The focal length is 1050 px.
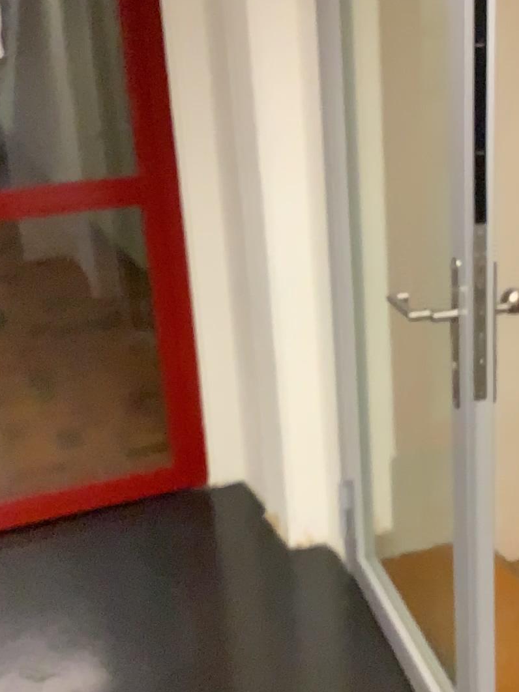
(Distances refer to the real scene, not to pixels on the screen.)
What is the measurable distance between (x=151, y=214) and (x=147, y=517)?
99cm

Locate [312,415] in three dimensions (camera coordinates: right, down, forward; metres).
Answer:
(0.15, 0.20, 3.00)

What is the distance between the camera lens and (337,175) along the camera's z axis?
8.74 ft

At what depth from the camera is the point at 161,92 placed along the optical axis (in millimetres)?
3261

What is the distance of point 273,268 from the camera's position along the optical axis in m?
2.94

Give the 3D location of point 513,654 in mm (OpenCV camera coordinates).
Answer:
(553, 673, 2265)

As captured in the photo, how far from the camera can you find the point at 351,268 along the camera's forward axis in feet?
9.28

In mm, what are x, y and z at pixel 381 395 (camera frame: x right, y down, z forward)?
(347, 141, 2980)

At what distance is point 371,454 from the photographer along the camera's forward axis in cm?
303

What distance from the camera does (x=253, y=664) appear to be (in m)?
2.67

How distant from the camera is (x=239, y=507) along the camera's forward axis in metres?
3.52

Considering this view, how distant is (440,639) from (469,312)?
109 centimetres

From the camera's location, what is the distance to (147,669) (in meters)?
2.69

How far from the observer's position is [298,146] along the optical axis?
2733mm
